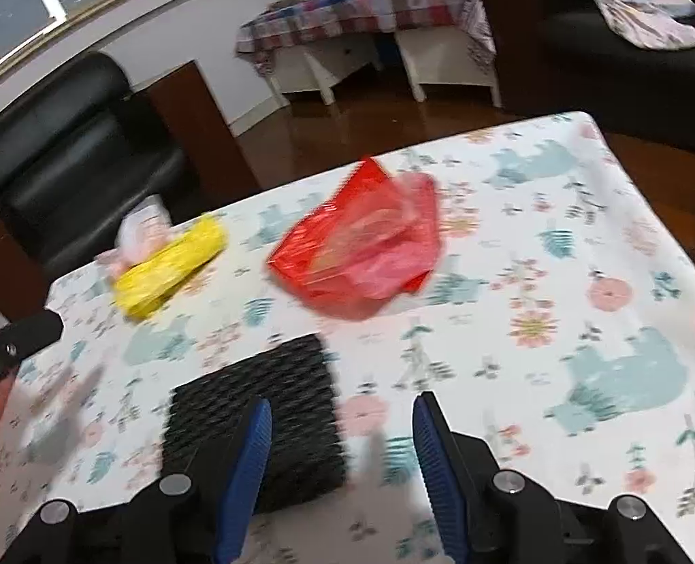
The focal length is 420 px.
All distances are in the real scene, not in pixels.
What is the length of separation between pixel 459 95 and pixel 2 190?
5.904 feet

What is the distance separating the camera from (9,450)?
234 millimetres

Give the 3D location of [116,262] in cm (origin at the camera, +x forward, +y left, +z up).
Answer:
(29.2, 18.0, 1.7)

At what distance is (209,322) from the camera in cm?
25.6

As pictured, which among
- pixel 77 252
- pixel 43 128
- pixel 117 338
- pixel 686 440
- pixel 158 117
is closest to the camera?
pixel 686 440

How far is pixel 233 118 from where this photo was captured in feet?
6.521

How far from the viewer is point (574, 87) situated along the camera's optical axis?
101.2 cm

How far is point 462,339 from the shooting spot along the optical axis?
0.186 m

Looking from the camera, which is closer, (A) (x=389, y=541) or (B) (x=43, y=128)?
(A) (x=389, y=541)

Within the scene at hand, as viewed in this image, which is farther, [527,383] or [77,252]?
[77,252]

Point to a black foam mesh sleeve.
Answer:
[297, 419]

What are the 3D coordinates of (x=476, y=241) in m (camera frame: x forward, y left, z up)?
(0.226, -0.072, 0.023)

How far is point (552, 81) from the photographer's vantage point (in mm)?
1065

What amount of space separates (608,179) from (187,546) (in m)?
0.268

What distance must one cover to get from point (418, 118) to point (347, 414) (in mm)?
1499

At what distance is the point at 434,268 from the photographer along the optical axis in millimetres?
222

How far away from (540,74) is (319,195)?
3.749 ft

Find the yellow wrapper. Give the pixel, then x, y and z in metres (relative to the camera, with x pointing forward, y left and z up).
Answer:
(171, 267), at (0.276, 0.123, 0.011)

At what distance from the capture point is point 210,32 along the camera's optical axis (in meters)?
1.709
